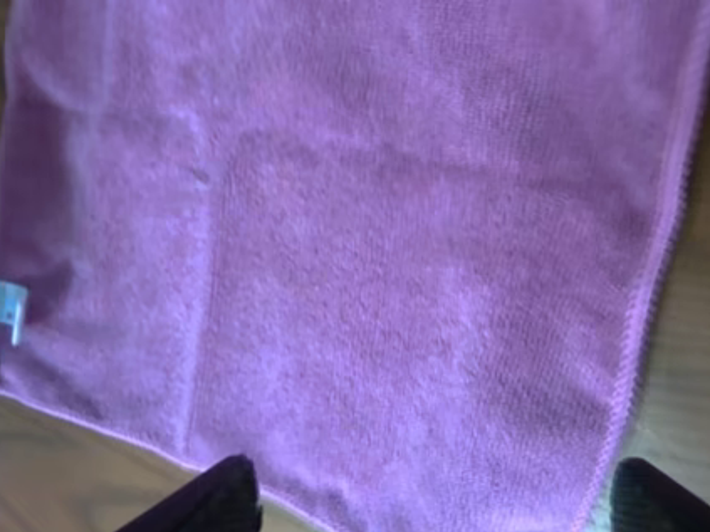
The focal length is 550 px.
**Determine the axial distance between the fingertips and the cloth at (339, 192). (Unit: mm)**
Approx. 119 mm.

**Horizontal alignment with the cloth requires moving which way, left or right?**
The cloth? left.

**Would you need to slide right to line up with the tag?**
no

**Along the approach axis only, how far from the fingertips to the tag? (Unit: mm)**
Approx. 188 mm.

